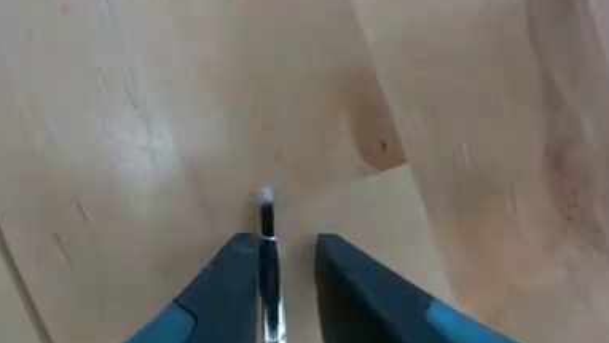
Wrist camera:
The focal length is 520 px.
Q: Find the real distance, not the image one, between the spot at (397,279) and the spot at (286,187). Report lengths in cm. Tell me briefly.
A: My estimate is 3.2 cm.
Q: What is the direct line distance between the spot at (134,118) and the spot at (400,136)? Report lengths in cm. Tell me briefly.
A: I'd say 5.3 cm.
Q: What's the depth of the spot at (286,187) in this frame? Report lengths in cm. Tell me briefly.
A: About 10.6 cm from the camera.
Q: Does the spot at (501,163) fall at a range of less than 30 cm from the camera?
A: yes
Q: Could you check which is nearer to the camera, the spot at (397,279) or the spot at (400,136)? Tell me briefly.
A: the spot at (397,279)
